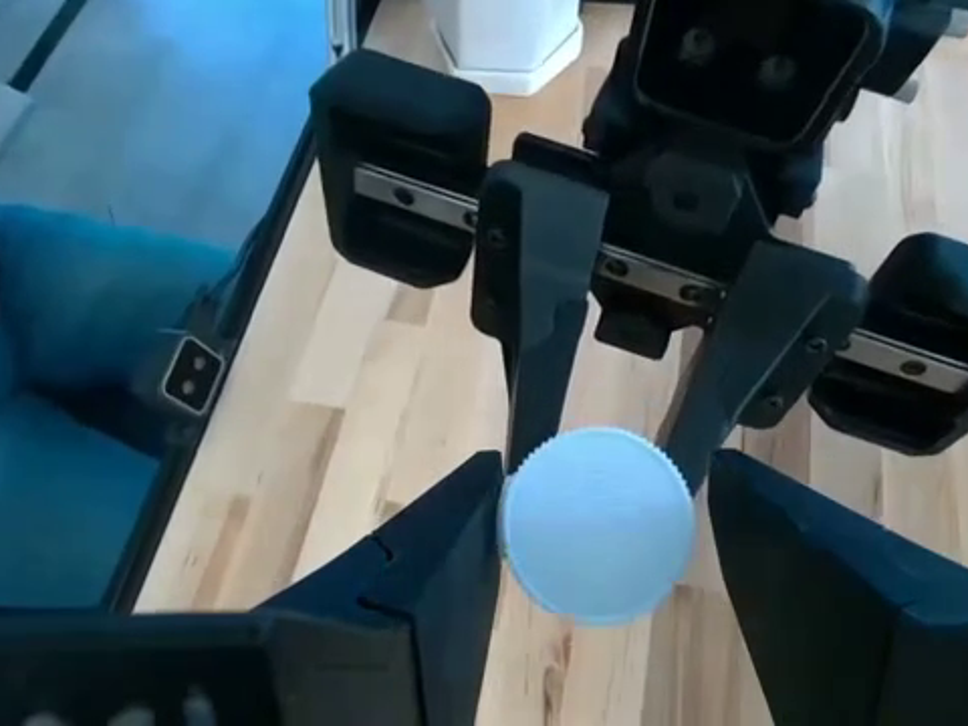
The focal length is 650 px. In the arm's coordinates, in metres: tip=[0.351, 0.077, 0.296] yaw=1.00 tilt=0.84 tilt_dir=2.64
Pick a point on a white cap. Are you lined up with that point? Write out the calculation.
White cap: pixel (595, 521)
Spot straight below the gripper: (619, 475)
Error right in the picture ≈ -0.004 m
Error up in the picture ≈ -0.011 m
Picture right, in the arm's axes = (cos(yaw), sin(yaw)) = (cos(1.00), sin(1.00)) = (0.540, 0.841)
Picture up, in the arm's axes = (-sin(yaw), cos(yaw)) = (-0.841, 0.540)
Move = error right × picture right + error up × picture up = -0.004 × (0.540, 0.841) + (-0.011) × (-0.841, 0.540) = (0.007, -0.009) m
Goal = tip + move = (0.351, 0.077) + (0.007, -0.009) = (0.358, 0.068) m
Length of the move = √(0.007² + (-0.009)²) = 0.011 m
Lined up (within 0.02 m)? 0.011 < 0.02, so yes
